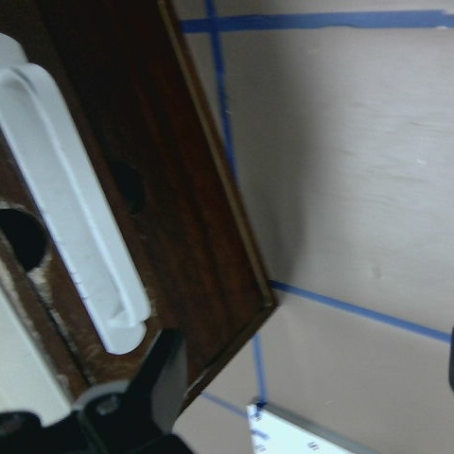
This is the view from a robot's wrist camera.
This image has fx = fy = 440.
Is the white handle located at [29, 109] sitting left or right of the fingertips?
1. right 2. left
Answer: 2. left
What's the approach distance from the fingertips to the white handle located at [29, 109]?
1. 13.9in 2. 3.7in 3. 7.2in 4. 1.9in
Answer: 2. 3.7in
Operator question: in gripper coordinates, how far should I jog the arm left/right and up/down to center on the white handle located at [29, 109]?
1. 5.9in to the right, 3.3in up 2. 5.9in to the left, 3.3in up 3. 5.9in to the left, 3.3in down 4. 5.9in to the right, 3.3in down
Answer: 2. 5.9in to the left, 3.3in up
